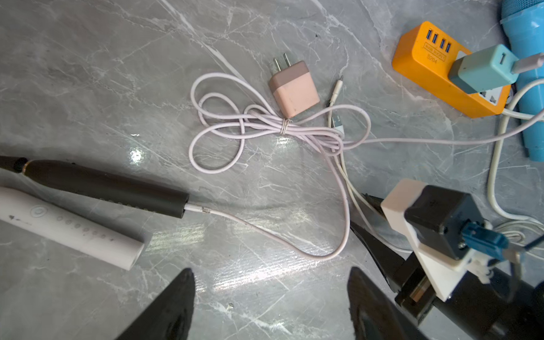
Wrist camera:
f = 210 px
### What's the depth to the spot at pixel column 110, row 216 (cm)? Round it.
Estimated at 21 centimeters.

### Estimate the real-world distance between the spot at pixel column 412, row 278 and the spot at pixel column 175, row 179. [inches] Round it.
Somewhere around 10 inches.

